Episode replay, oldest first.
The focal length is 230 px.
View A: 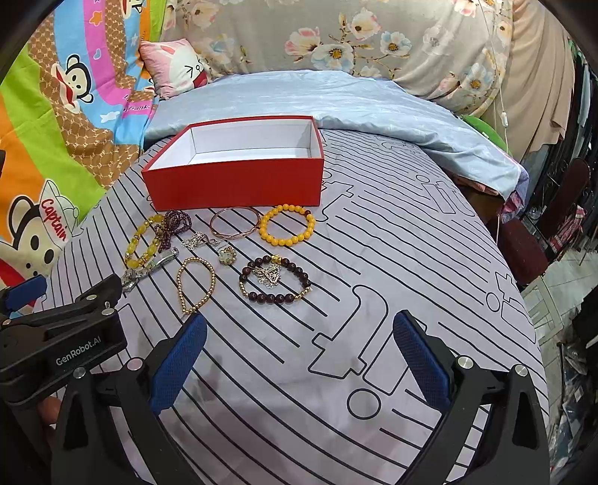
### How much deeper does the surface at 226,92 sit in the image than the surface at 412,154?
0.260 m

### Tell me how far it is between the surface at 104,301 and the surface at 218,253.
0.143 m

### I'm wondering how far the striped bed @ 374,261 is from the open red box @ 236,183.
0.178 m

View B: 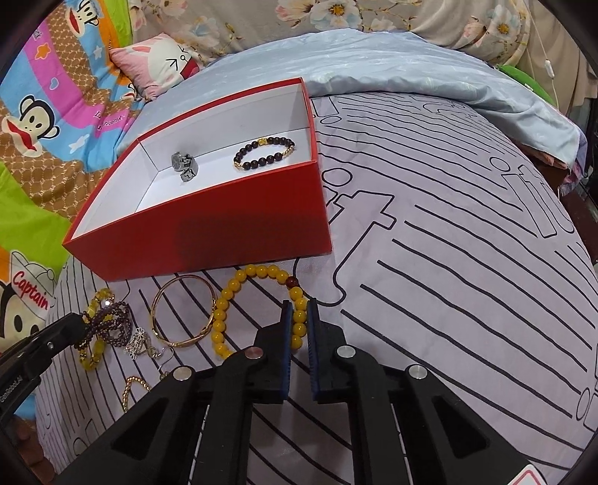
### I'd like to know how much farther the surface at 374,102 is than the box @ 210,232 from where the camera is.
0.145 m

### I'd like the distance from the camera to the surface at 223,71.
0.523 m

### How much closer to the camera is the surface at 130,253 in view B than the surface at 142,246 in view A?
0.101 m

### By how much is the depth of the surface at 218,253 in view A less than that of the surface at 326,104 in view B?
0.047 m

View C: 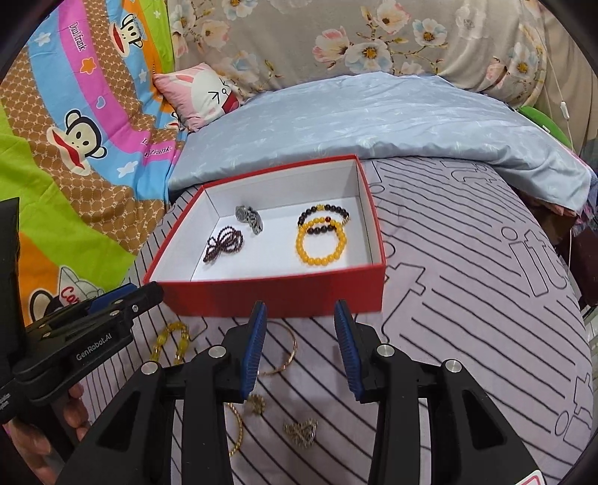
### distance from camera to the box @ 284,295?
0.180 m

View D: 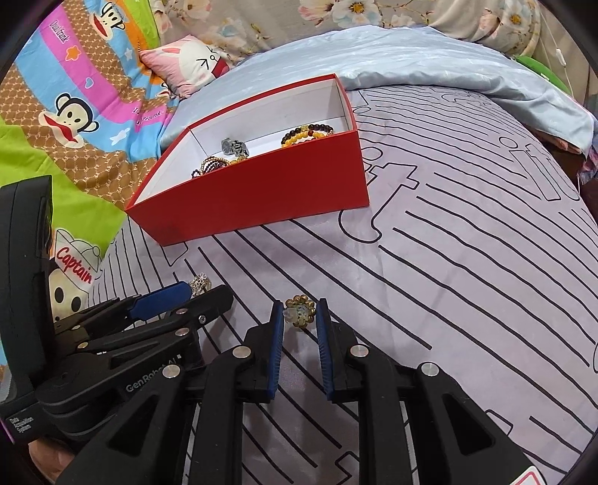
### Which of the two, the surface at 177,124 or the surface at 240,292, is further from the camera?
The surface at 177,124

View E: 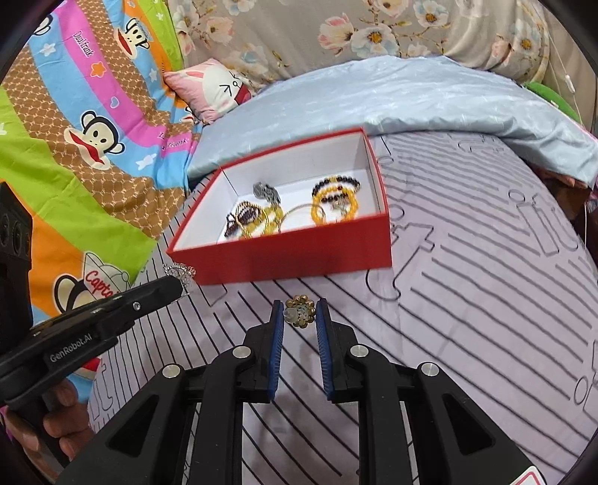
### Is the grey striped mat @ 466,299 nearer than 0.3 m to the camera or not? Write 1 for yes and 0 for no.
1

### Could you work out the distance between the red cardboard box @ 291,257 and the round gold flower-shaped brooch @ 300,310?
0.081 m

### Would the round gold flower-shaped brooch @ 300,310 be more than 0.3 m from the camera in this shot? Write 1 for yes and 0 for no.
0

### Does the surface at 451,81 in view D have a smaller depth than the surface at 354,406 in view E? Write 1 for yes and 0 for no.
0

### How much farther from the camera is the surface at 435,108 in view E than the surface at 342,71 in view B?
0.053 m

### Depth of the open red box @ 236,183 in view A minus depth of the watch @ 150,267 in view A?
0.045 m

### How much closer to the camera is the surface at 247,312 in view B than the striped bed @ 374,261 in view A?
0.096 m

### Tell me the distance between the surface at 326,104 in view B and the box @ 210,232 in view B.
0.268 m

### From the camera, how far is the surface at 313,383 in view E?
0.161 m

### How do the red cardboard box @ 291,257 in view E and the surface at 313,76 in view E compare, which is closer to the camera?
The red cardboard box @ 291,257 in view E

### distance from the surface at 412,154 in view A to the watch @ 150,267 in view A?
0.504 m

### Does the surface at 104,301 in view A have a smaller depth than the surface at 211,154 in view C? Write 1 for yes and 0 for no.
1

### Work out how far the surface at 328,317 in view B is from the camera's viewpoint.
0.123 m

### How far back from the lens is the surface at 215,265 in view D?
0.193 m

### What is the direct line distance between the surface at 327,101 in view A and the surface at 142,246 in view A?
0.618 m

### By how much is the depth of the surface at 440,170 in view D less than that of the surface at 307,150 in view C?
0.218 m

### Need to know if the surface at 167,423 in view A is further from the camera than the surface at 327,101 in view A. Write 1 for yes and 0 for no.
0

